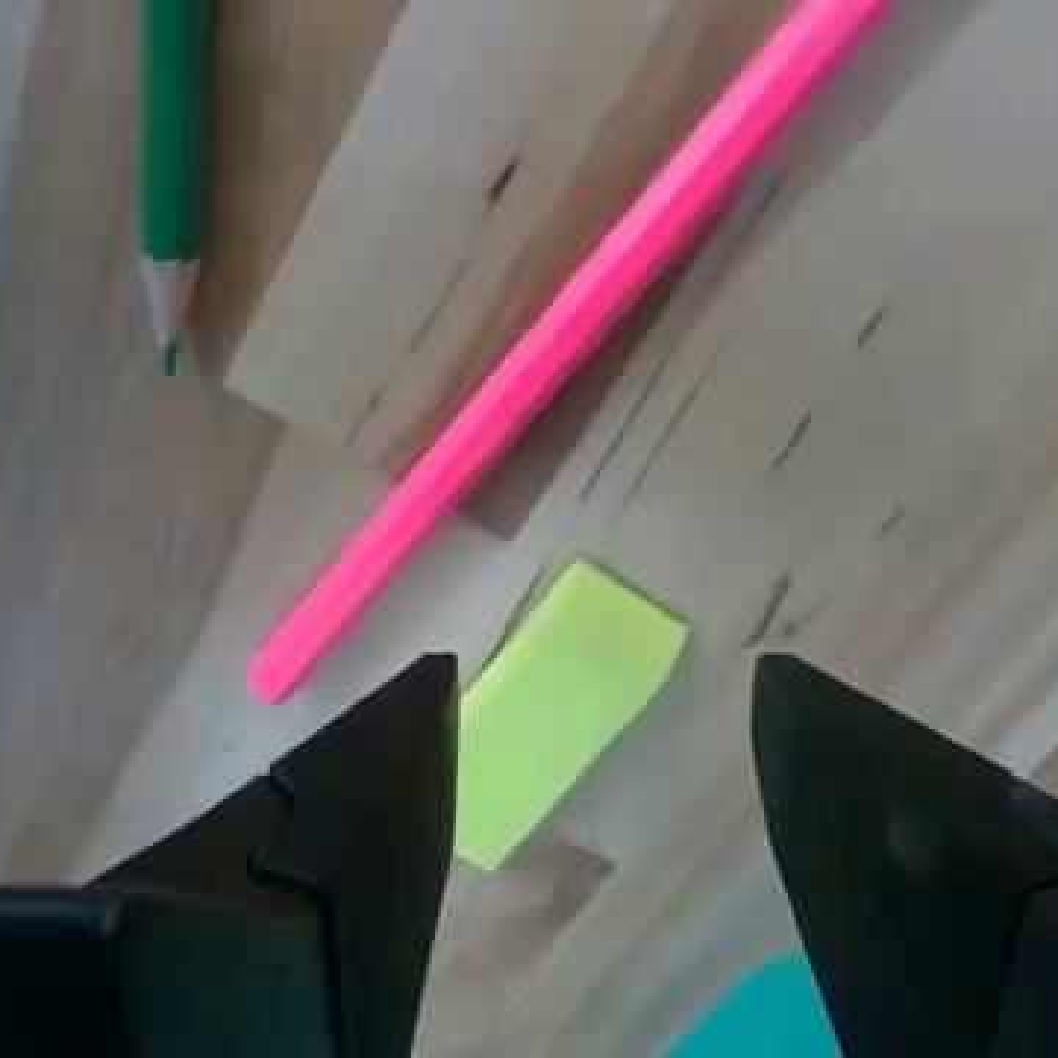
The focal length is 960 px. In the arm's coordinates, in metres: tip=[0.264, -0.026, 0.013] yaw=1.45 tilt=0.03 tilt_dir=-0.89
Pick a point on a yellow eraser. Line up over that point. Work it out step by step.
Yellow eraser: at (565, 706)
Going straight down, the gripper lands at: (612, 602)
Offset right in the image ≈ -0.006 m
Offset up in the image ≈ -0.017 m
Image right, in the arm's axes = (cos(yaw), sin(yaw)) = (cos(1.45), sin(1.45)) = (0.121, 0.993)
Image up, in the arm's axes = (-sin(yaw), cos(yaw)) = (-0.993, 0.121)
Move = offset right × image right + offset up × image up = -0.006 × (0.121, 0.993) + (-0.017) × (-0.993, 0.121) = (0.016, -0.008) m
New position = tip + move = (0.264, -0.026) + (0.016, -0.008) = (0.280, -0.034) m
Distance to move = √(0.016² + (-0.008)²) = 0.018 m
Lined up already (within 0.02 m)? 0.018 < 0.02, so yes
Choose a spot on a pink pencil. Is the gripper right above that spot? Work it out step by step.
Pink pencil: at (559, 324)
Going straight down, the gripper lands at: (612, 602)
Offset right in the image ≈ -0.007 m
Offset up in the image ≈ 0.039 m
Image right, in the arm's axes = (cos(yaw), sin(yaw)) = (cos(1.45), sin(1.45)) = (0.121, 0.993)
Image up, in the arm's axes = (-sin(yaw), cos(yaw)) = (-0.993, 0.121)
Move = offset right × image right + offset up × image up = -0.007 × (0.121, 0.993) + 0.039 × (-0.993, 0.121) = (-0.040, -0.002) m
New position = tip + move = (0.264, -0.026) + (-0.040, -0.002) = (0.224, -0.028) m
Distance to move = √((-0.040)² + (-0.002)²) = 0.040 m
Lined up (within 0.02 m)? 0.040 ≥ 0.02, so no
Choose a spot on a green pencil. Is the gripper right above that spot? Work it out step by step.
Green pencil: at (177, 163)
Going straight down, the gripper lands at: (612, 602)
Offset right in the image ≈ -0.052 m
Offset up in the image ≈ 0.059 m
Image right, in the arm's axes = (cos(yaw), sin(yaw)) = (cos(1.45), sin(1.45)) = (0.121, 0.993)
Image up, in the arm's axes = (-sin(yaw), cos(yaw)) = (-0.993, 0.121)
Move = offset right × image right + offset up × image up = -0.052 × (0.121, 0.993) + 0.059 × (-0.993, 0.121) = (-0.065, -0.044) m
New position = tip + move = (0.264, -0.026) + (-0.065, -0.044) = (0.199, -0.070) m
Distance to move = √((-0.065)² + (-0.044)²) = 0.078 m
Lined up (within 0.02 m)? 0.078 ≥ 0.02, so no
